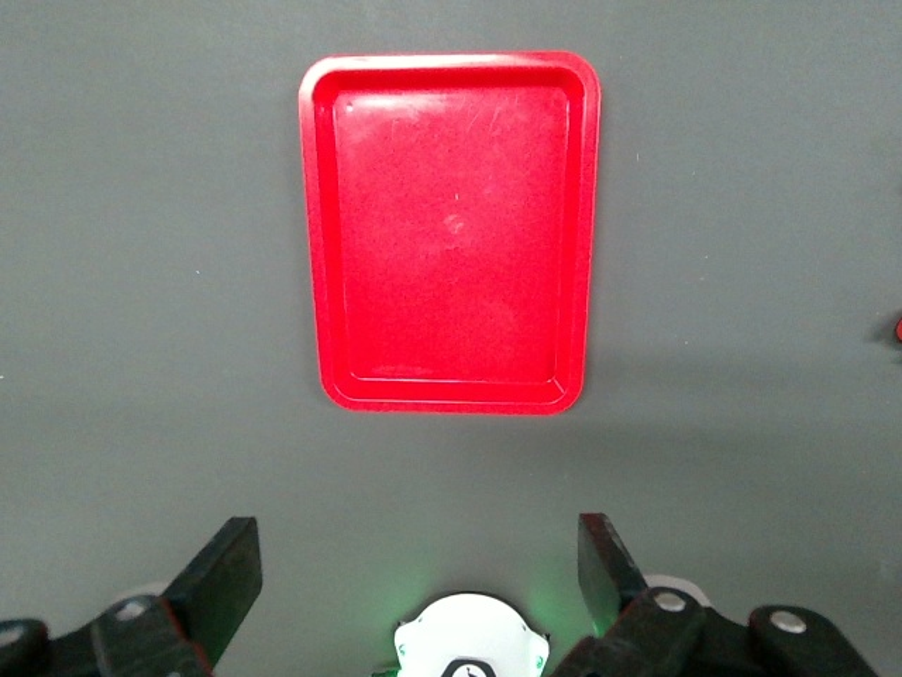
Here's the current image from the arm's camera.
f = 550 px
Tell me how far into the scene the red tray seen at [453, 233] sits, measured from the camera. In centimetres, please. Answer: It's roughly 53.3 cm from the lens.
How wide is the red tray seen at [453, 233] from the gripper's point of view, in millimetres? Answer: I'd estimate 267 mm.
